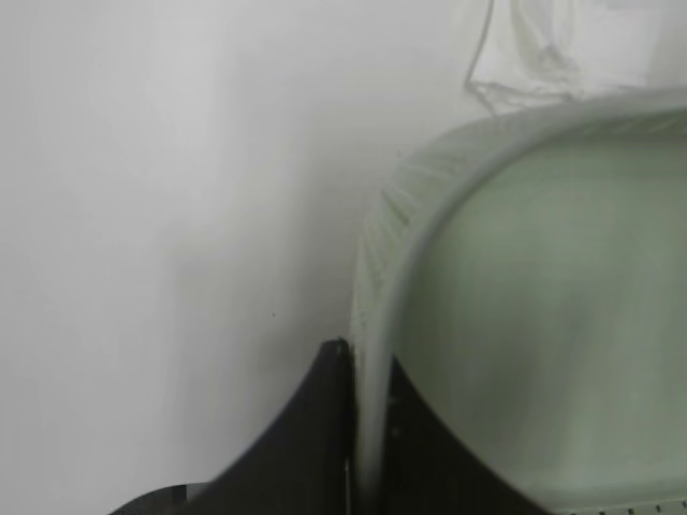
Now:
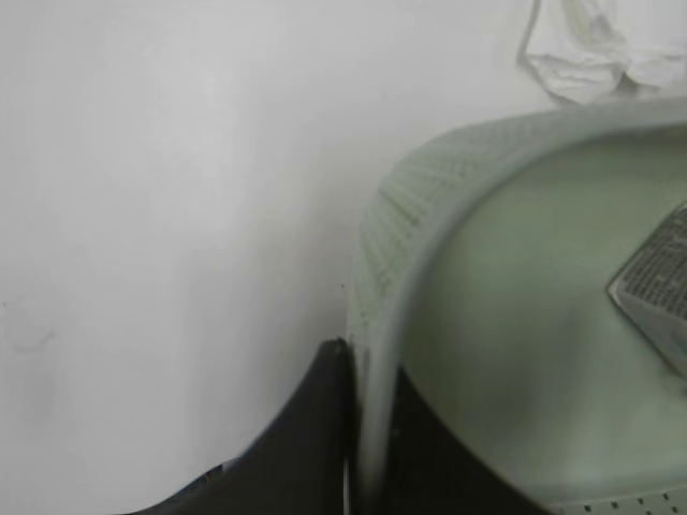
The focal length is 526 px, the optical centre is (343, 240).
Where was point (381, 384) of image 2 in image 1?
on the gripper
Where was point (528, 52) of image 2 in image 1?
[474, 79]
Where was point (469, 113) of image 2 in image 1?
[413, 140]
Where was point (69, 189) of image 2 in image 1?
out of view
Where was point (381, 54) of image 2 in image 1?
[319, 75]
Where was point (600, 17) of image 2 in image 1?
[550, 47]
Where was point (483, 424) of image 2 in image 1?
hidden
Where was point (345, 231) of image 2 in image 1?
[279, 260]
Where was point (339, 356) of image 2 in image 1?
on the gripper
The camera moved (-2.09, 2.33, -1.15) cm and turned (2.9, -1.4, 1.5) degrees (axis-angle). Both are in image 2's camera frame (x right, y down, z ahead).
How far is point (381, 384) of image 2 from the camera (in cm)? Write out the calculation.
In image 1: it moves with the camera, so can't triangulate
Estimated depth ≈ 9.6 cm
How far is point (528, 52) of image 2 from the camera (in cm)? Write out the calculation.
In image 1: (474, 79)
Lens distortion: small
With the camera's turn undone = (474, 79) rotated by (-2.9, 1.4, -1.5) degrees = (482, 103)
Shift in y = 103 − 52 = 51 px
Pixels from centre = 103 − 240 = -137 px
Depth = (focal length × move down − pixels from centre × move ahead) ÷ shift = (526 × 2.33 − (-137) × (-1.15)) ÷ 51 = (1225.58 − 157.55) ÷ 51 = 1068.03 ÷ 51 = 20.9 cm
